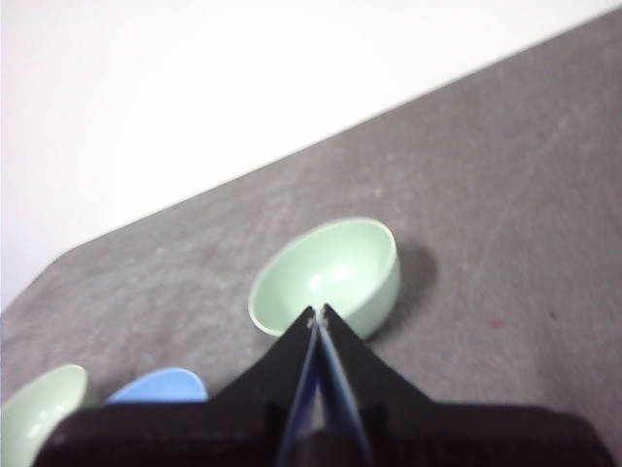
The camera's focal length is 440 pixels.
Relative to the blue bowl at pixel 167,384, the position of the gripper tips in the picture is higher.
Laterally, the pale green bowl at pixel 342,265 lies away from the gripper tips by 2.4 centimeters to the right.
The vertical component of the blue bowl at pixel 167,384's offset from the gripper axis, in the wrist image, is 17.6 centimeters down.
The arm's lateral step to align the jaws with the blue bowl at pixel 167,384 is 12.4 centimeters to the left.
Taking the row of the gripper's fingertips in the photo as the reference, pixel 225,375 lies below it.
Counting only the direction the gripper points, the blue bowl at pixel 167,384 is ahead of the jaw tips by 17.7 centimeters.
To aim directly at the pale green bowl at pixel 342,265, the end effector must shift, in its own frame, down.
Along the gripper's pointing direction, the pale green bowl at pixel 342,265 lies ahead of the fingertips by 26.3 centimeters.
